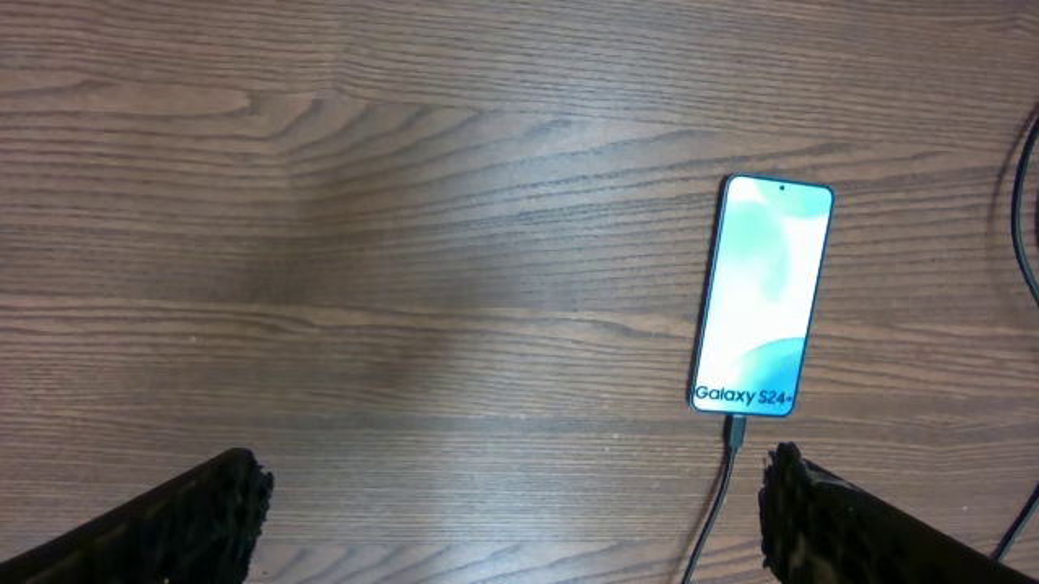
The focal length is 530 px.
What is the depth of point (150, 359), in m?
0.32
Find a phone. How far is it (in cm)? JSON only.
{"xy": [773, 211], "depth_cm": 33.6}
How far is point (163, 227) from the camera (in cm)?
30.5
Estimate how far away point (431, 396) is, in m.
0.34
